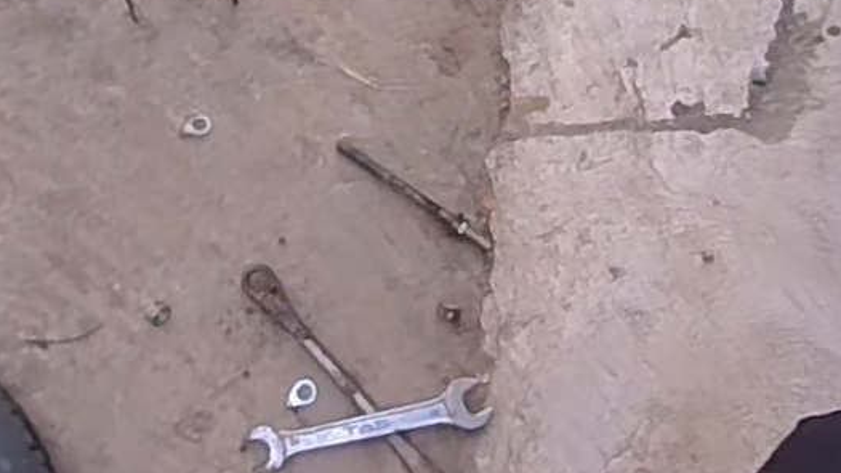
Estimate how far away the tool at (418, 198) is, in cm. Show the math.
Edge pixels: (338, 139), (492, 251)
True span across the line of sight ≈ 14.9 cm
Span in pixels = sqrt((492 - 338)^2 + (251 - 139)^2) = 190 px
Focal length ≈ 990 px
Distance = focal length * true span / span in pixels = 990 * 14.9 / 190 = 77.6 cm
